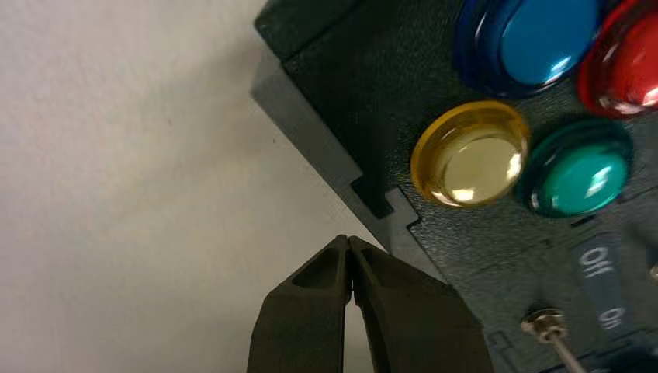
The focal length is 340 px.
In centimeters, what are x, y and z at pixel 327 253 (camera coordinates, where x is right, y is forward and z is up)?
(0.0, 11.3, -2.2)

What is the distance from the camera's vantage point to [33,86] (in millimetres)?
151

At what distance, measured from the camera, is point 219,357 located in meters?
0.29

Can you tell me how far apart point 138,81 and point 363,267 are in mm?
133

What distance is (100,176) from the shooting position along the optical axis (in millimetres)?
179

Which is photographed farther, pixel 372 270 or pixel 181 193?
pixel 181 193

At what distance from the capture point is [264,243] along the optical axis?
8.58 inches

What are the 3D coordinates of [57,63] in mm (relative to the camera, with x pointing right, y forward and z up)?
(-120, 147, 56)

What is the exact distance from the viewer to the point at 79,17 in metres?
0.14

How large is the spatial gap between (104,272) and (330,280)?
193mm

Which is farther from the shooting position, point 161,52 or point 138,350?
point 138,350

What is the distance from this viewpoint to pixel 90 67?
0.490 ft

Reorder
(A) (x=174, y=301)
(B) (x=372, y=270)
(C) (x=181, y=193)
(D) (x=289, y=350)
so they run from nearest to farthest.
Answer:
(D) (x=289, y=350) → (B) (x=372, y=270) → (C) (x=181, y=193) → (A) (x=174, y=301)

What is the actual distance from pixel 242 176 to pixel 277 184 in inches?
0.79

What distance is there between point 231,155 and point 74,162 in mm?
80

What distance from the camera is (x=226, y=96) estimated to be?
6.42 inches

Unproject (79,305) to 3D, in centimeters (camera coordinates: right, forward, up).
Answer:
(-17.3, 23.1, -8.0)

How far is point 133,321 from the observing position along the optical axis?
24.7cm

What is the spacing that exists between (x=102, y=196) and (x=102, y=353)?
159 millimetres

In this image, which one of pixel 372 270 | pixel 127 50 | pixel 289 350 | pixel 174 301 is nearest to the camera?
pixel 289 350

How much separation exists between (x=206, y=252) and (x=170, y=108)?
0.10 meters

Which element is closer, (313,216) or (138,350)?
(313,216)

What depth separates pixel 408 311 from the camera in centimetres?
7.6
